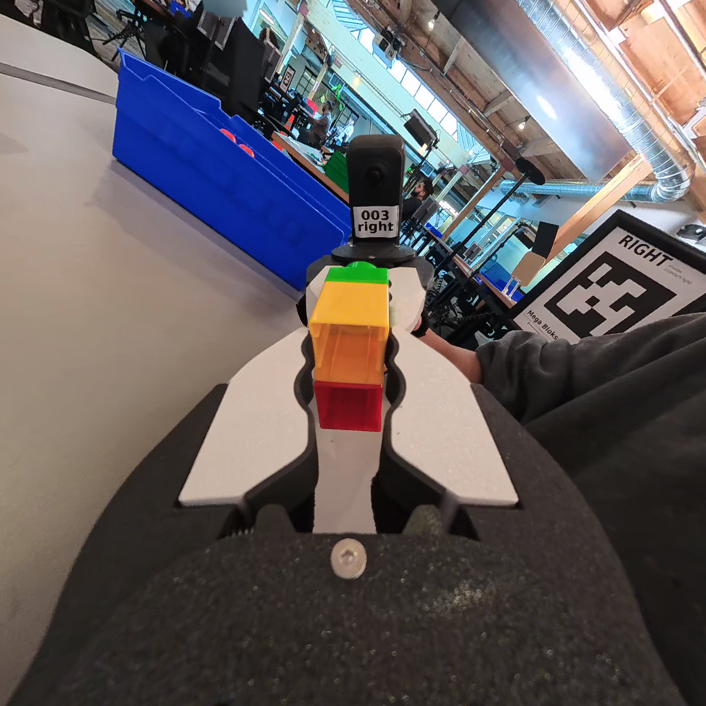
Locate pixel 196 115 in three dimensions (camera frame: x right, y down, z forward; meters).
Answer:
(-0.165, -0.249, 0.311)

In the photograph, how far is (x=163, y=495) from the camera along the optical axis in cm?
6.2

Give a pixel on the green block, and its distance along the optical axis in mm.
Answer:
(357, 275), 146 mm

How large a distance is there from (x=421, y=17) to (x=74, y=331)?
729.8 centimetres

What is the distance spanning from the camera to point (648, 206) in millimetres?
3833

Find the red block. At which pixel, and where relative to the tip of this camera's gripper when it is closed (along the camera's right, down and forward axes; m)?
[349, 407], offset (-0.001, 0.036, -0.002)

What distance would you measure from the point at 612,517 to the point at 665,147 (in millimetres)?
4369

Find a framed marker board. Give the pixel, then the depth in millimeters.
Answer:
(611, 298), 597 millimeters

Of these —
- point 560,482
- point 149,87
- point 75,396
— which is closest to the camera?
point 560,482

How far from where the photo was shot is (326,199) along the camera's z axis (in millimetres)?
525

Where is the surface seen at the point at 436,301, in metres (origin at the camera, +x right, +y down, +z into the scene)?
(1.163, -0.717, 4.138)

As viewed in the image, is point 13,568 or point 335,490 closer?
point 13,568

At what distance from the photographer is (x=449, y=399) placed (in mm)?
87

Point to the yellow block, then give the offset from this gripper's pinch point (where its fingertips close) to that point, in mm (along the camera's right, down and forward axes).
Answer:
(349, 324), offset (0, -1, -27)

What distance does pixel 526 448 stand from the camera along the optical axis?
0.238 ft

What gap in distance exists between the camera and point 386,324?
0.383 ft

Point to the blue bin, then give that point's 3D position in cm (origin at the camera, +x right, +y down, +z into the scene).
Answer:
(214,191), at (-16.5, -19.2, 35.1)

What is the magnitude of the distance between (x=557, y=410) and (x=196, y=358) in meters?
0.393

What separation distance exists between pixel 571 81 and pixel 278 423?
4692mm

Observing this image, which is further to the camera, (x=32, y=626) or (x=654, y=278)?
(x=654, y=278)

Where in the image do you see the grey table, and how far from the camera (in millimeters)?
(95, 343), 183 millimeters

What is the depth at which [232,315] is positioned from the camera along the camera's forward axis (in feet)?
0.935

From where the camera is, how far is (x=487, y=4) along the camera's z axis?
9.426 feet
